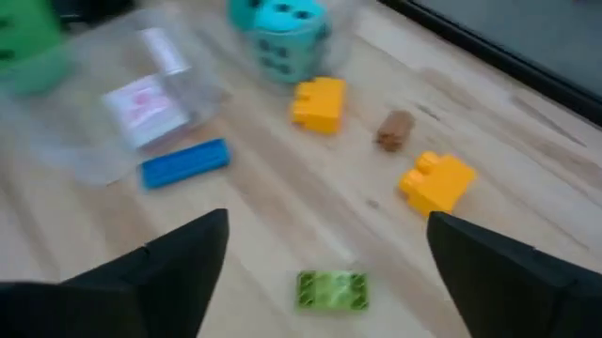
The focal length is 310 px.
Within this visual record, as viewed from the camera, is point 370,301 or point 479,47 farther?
point 479,47

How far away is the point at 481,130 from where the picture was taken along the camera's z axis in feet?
1.28

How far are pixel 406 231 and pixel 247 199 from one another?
6.83 inches

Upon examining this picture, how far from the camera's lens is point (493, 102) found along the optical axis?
41.5cm

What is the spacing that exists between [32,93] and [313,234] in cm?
40.7

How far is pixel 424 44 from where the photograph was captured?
476 mm

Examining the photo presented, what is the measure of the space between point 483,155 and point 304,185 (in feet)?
0.73

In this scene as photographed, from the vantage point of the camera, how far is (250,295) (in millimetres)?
287

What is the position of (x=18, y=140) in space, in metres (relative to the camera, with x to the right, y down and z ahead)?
(-0.348, -0.036, 0.374)

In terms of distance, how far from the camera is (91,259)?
0.989 ft

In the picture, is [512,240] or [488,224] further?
[488,224]

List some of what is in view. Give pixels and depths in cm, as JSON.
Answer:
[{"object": "brick", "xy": [331, 288], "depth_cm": 27.1}]

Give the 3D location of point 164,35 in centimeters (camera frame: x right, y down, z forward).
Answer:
(-16.8, -16.7, 37.5)

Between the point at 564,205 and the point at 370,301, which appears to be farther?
the point at 564,205

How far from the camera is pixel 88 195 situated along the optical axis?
0.34 meters

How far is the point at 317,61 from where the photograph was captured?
40.5cm

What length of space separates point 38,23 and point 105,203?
0.771 feet

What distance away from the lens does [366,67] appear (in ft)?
1.47
